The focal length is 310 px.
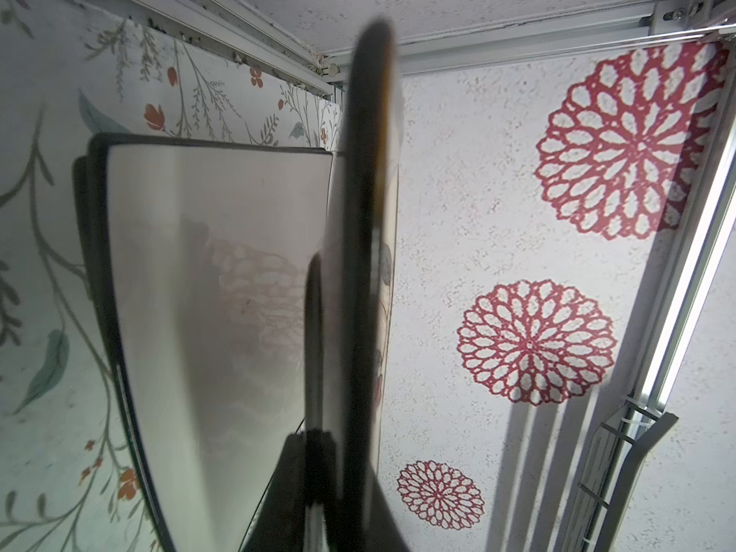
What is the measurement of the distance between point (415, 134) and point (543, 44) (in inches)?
6.41

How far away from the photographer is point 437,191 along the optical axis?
485 millimetres

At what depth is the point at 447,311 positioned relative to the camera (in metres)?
0.543

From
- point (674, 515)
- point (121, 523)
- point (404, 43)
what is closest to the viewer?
point (121, 523)

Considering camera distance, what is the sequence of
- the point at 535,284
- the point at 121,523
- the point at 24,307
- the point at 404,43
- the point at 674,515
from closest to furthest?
the point at 24,307
the point at 121,523
the point at 404,43
the point at 535,284
the point at 674,515

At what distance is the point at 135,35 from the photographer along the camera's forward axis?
124 mm

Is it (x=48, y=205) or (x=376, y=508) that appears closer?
(x=376, y=508)

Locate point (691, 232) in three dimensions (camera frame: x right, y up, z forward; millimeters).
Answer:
(367, 46, 416)

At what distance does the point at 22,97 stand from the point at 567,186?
52.2cm

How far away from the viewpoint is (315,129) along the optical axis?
1.037ft

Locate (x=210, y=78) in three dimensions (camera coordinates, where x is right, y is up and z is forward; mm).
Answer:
(-92, 108, 169)

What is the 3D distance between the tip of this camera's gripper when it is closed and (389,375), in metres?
0.538

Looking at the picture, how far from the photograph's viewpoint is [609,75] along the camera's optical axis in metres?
0.404

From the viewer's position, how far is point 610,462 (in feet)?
1.446

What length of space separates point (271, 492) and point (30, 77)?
0.145 m

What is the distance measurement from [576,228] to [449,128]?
8.41 inches

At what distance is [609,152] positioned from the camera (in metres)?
0.428

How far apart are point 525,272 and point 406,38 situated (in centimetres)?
34.2

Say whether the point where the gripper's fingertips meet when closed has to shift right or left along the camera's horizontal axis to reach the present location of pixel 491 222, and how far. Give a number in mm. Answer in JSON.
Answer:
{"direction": "right", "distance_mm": 191}

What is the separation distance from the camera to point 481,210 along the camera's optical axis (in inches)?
18.91

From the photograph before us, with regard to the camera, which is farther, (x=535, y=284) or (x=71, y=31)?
(x=535, y=284)

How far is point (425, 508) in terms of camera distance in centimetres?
70.0

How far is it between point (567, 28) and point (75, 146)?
47.3 centimetres

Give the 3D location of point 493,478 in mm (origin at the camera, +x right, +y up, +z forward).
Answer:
(233, -360, 630)

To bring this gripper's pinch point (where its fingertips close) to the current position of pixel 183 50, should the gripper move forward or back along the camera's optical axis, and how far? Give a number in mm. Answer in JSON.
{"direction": "forward", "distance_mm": 56}

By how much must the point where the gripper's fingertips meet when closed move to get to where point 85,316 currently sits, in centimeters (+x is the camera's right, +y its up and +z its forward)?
(-10.1, 3.5, 1.9)
